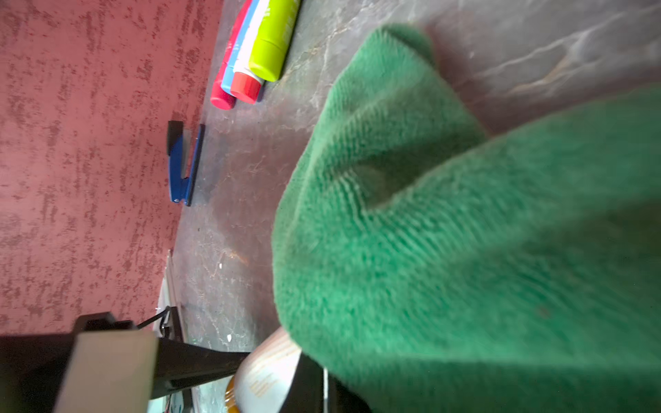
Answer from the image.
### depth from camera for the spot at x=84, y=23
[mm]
429 mm.

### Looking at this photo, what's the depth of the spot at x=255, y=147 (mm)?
249 mm.

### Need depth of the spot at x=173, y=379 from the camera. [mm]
134 mm.

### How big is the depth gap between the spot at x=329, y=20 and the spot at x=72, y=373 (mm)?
111 mm.

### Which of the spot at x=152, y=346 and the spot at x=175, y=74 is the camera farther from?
The spot at x=175, y=74.

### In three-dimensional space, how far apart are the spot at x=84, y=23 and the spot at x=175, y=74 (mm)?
150 mm.

